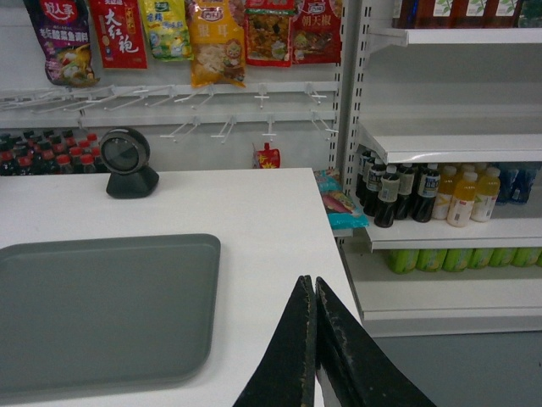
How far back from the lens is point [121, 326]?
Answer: It's about 0.402 m away.
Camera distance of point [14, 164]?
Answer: Estimated at 1.012 m.
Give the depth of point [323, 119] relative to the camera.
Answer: I'd estimate 1.223 m.
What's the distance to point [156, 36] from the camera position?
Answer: Roughly 1.021 m.
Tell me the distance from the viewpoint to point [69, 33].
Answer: Depth: 0.998 m.
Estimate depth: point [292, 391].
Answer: Maybe 0.061 m.
